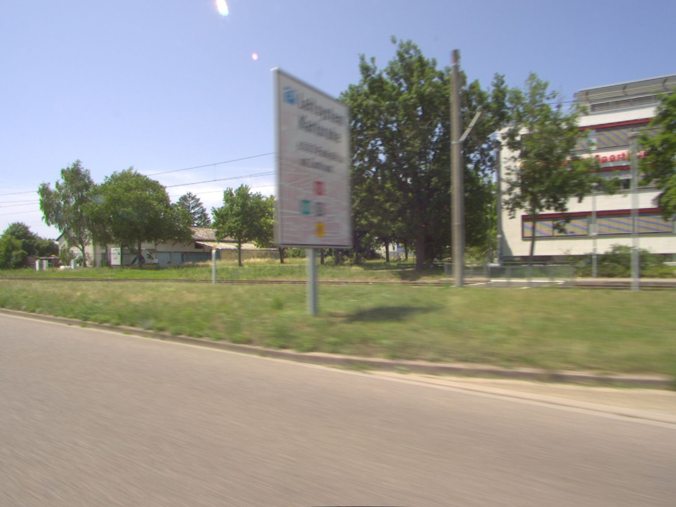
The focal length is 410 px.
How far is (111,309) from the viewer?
997cm

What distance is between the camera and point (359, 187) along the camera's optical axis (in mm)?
30021

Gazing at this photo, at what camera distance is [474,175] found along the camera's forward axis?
3200 cm

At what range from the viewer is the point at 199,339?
7.74 metres

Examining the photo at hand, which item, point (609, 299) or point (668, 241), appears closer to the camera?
point (609, 299)

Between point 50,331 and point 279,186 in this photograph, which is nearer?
point 279,186

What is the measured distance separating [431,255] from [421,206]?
25.8 ft

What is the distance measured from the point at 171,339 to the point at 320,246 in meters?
3.42

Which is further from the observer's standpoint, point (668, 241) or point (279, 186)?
point (668, 241)

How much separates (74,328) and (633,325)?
37.3 feet

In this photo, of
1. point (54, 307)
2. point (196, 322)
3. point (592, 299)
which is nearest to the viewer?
point (196, 322)

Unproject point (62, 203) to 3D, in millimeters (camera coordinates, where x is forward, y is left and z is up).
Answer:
(49471, 31704, 5568)

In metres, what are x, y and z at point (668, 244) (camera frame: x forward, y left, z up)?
(28.91, -23.87, 0.60)

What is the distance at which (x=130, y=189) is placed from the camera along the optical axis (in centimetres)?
5021

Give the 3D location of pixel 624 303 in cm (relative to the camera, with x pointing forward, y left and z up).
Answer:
(937, -668, -111)

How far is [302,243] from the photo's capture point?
27.7 ft

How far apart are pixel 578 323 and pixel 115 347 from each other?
27.5 ft

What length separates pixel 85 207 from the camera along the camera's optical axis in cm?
4817

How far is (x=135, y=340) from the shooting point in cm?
810

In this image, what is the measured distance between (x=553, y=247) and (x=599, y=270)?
12.3m

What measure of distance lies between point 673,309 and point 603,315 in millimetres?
1750

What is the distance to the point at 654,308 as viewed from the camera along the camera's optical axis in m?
8.58

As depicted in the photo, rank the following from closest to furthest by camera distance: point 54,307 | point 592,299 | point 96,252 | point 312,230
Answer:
point 312,230, point 592,299, point 54,307, point 96,252
